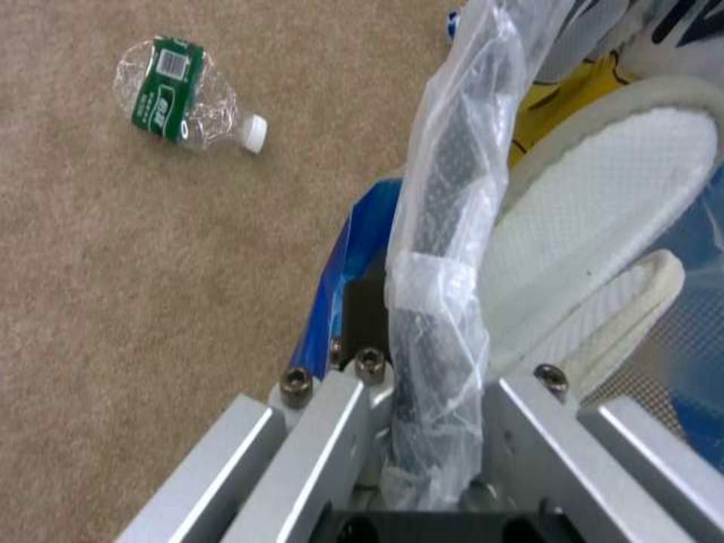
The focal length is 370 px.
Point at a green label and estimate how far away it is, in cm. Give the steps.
Position in the image: (164, 100)
Opposite edges: (143, 81), (193, 95)
Size in the image = sqrt((193 - 143)**2 + (95 - 81)**2) = 52 px
Actual size ~ 5.4 cm
Distance = focal length * actual size / size in the image = 370 * 5.4 / 52 = 38.4 cm
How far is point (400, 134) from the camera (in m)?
0.484
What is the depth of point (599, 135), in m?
0.150
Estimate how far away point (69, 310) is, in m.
0.349
